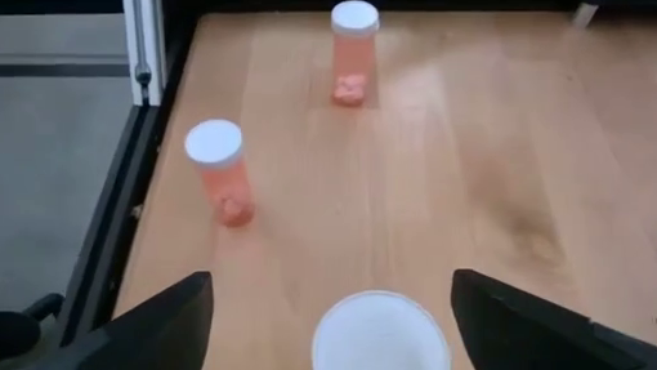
> Move the end effector until it points at the white cap at pixel <356, 16> — how far in each direction, sideways and vertical (cm)?
right by 1.9 centimetres / up by 8.2 centimetres
> In the direction the fingers point, how far is the white cap at pixel <356, 16> ahead of the jaws (cm)?
~17.4 centimetres
